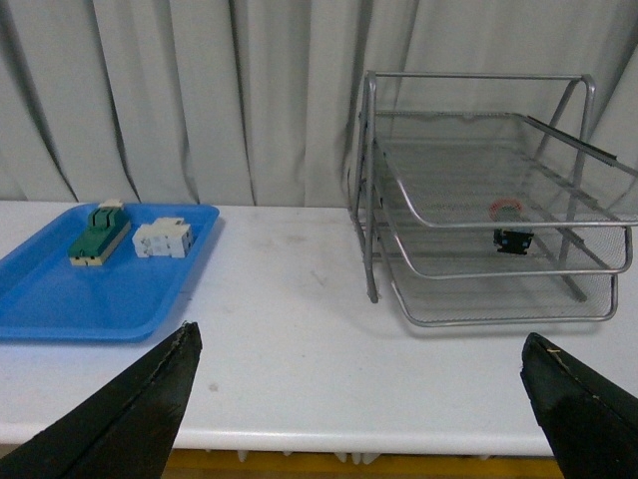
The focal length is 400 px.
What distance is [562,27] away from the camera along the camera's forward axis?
1.887ft

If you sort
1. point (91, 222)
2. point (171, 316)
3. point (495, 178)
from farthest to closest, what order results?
point (495, 178) → point (91, 222) → point (171, 316)

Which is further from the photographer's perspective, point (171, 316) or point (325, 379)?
point (171, 316)

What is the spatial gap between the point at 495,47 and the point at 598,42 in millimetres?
150

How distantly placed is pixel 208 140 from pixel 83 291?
0.980 ft

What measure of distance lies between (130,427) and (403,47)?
2.074 ft

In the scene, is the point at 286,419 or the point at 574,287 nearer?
the point at 286,419

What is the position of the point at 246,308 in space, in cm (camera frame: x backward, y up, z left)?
(-50.4, -8.8, 9.2)

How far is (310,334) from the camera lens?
464mm

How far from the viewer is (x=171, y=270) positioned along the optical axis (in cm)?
56.0

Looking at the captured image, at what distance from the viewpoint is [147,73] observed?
0.597 meters

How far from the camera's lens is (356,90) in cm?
62.5

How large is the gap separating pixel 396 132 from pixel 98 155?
0.508m

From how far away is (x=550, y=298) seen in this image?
1.731 ft

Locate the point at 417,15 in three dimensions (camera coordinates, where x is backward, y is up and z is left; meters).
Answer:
(-0.562, 0.315, -0.139)

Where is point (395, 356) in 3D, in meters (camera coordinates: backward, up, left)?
(-0.436, -0.129, -0.084)

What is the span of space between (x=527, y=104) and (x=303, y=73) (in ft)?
1.188

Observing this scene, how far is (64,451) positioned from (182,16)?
61.4 cm

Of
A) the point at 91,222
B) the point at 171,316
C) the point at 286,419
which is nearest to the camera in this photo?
the point at 286,419

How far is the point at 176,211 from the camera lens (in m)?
0.679

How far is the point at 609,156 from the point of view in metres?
0.454

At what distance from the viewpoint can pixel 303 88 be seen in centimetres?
63.0

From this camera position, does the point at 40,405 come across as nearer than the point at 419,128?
Yes
